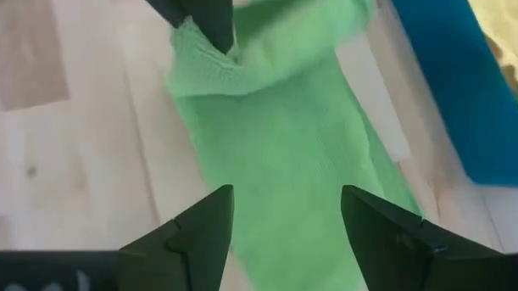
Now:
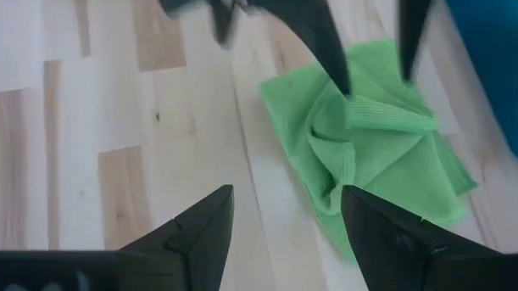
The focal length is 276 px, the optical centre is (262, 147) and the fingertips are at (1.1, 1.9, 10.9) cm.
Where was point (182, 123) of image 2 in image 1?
[69, 174]
